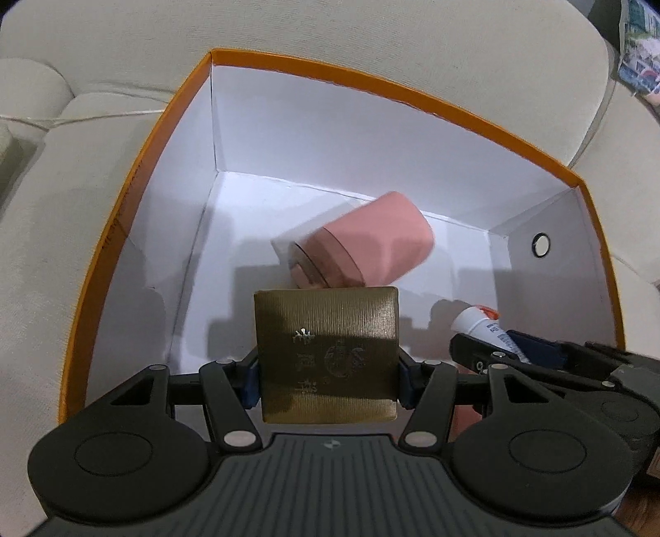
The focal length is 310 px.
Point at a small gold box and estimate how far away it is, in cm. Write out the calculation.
Pixel: (326, 351)
Edges: (258, 358), (397, 354)
Size in the image = sqrt((397 - 258)^2 + (358 - 354)^2) = 139 px
Physical size ≈ 6.0 cm
Depth = focal length * physical size / size in the image = 310 * 6.0 / 139 = 13.4 cm
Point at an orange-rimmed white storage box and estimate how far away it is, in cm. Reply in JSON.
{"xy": [136, 174], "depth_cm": 11.1}
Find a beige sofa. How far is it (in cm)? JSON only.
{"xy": [371, 50], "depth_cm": 27.9}
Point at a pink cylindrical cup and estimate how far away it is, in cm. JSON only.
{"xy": [367, 248], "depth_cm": 21.0}
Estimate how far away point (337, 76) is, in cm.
17.1
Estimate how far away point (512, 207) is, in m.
0.270
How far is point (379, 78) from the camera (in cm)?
17.0
